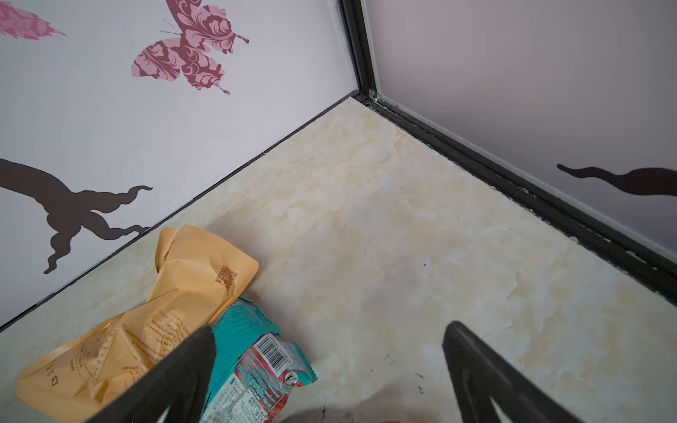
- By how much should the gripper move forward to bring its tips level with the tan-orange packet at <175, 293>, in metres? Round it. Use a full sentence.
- The tan-orange packet at <175, 293> lies ahead of the gripper tips, along the gripper axis, by 0.13 m.
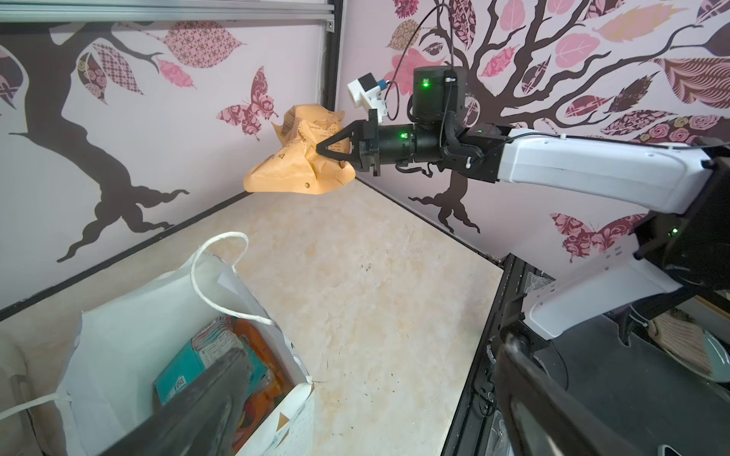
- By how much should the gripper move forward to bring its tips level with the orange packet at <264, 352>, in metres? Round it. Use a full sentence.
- The orange packet at <264, 352> lies ahead of the gripper tips, along the gripper axis, by 0.18 m.
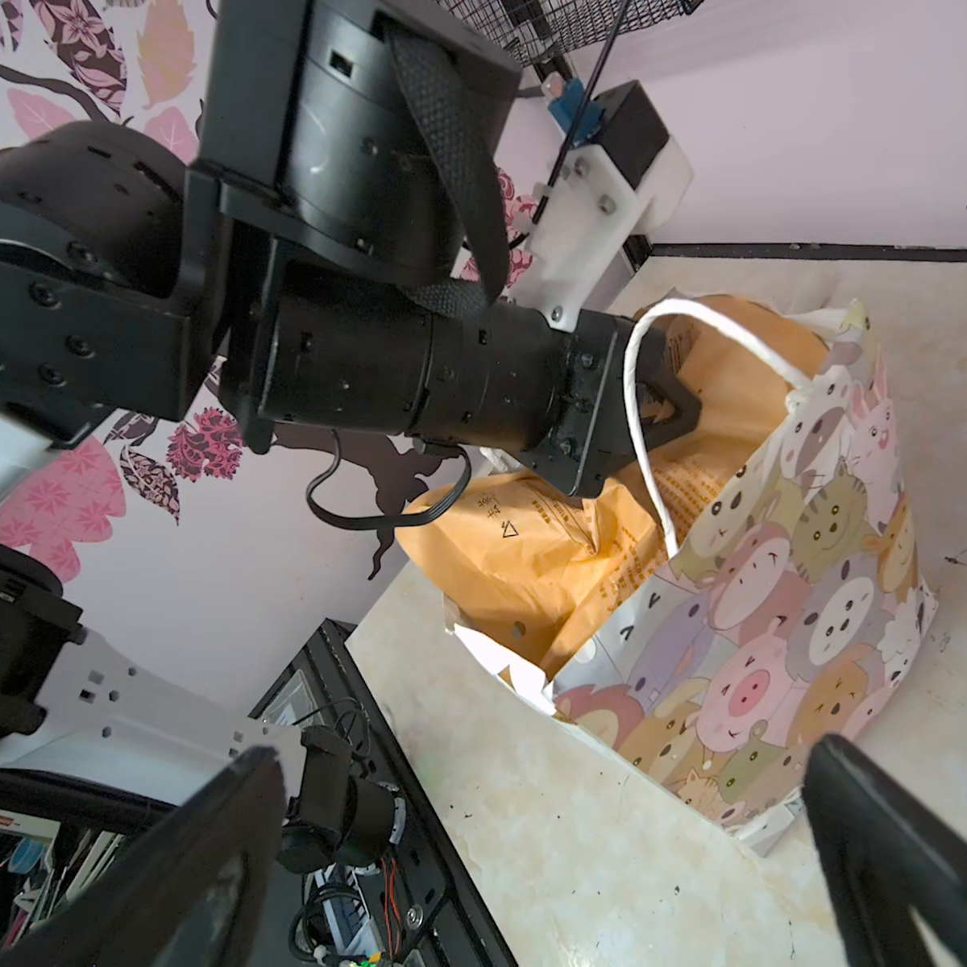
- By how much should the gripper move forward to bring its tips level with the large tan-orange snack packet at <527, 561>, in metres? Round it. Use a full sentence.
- The large tan-orange snack packet at <527, 561> lies ahead of the gripper tips, along the gripper axis, by 0.15 m.
